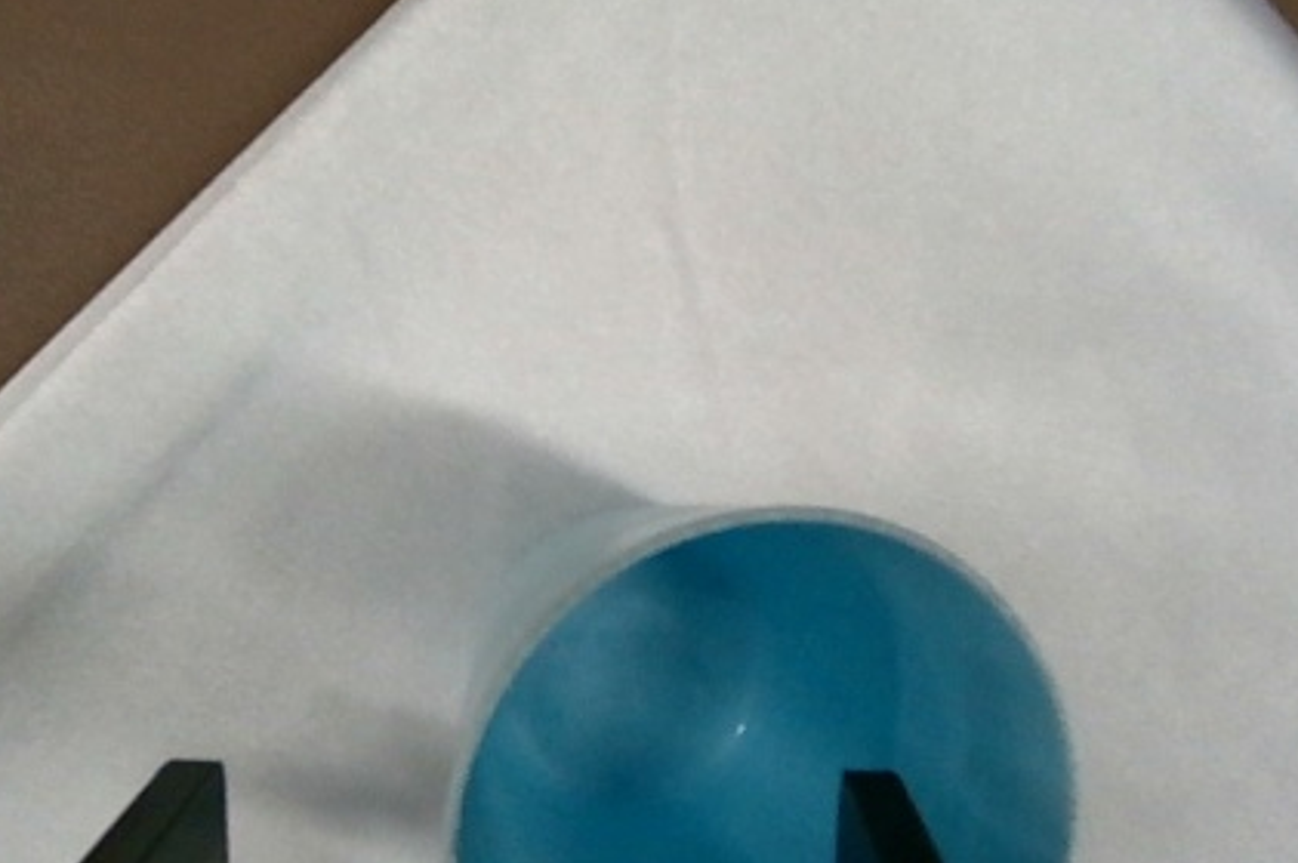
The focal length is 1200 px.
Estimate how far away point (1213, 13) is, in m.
0.24
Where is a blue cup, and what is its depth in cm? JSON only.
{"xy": [710, 664], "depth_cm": 21.8}
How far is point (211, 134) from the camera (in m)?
0.20
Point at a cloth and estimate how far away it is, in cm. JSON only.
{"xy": [840, 149], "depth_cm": 22.3}
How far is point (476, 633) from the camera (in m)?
0.21
